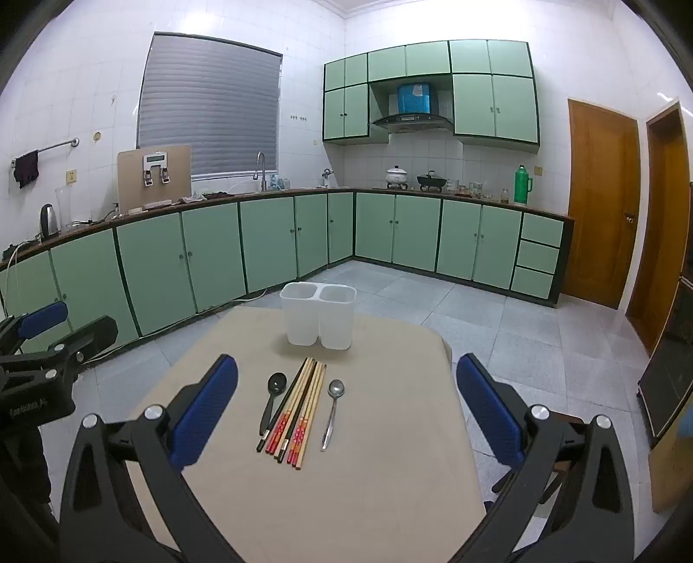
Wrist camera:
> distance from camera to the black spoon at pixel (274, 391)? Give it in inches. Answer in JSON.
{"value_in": 16.9}
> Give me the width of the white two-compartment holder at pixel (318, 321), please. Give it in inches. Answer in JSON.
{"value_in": 5.7}
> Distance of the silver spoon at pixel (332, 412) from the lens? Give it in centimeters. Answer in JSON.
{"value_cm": 39.4}
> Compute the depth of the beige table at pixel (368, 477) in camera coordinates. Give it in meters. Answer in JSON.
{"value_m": 0.284}
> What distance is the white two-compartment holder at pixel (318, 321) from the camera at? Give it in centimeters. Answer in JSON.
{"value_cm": 54.7}
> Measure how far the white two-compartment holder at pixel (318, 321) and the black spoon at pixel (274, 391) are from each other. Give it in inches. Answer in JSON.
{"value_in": 6.9}
